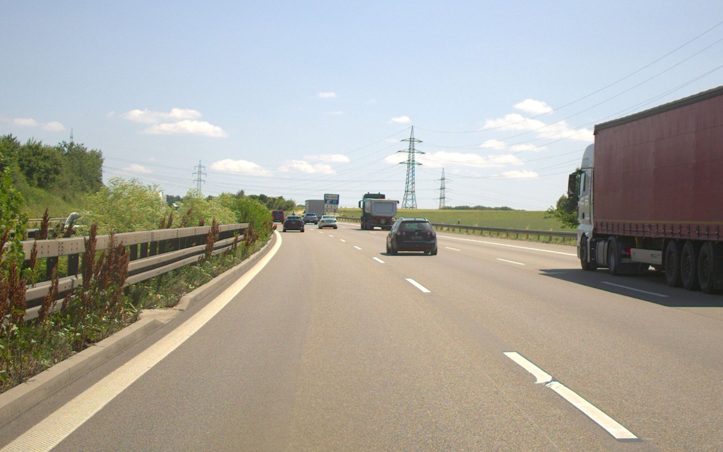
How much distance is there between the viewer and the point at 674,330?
19.1 m

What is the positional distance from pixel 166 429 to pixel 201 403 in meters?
1.45

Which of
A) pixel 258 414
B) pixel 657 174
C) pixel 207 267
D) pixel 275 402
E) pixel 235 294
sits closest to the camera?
pixel 258 414

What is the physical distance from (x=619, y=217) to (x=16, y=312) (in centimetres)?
2735

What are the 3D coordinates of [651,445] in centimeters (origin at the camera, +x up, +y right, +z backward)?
(-149, 198, -936)

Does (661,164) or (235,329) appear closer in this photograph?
(235,329)

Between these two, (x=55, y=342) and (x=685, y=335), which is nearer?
(x=55, y=342)

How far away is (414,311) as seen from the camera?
74.1ft

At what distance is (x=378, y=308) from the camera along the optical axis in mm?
23110

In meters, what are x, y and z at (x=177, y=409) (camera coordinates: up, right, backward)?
(-1.45, -1.46, -10.91)

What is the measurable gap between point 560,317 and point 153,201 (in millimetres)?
12260

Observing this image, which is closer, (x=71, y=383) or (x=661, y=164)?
(x=71, y=383)

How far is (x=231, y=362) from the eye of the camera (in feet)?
47.8

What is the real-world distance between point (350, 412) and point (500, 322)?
9.78 meters

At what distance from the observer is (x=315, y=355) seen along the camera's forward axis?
15430 millimetres

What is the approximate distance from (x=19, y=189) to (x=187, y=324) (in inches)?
335

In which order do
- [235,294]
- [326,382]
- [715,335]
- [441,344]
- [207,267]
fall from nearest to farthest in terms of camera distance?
[326,382], [441,344], [715,335], [235,294], [207,267]

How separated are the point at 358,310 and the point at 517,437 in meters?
13.0

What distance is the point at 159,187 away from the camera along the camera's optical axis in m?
31.9

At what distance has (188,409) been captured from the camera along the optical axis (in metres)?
10.9

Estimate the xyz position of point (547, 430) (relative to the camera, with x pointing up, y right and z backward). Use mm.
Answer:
(-1477, 1348, -9943)

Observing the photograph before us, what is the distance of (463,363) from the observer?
1464 cm

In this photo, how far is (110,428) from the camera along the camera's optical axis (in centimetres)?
991
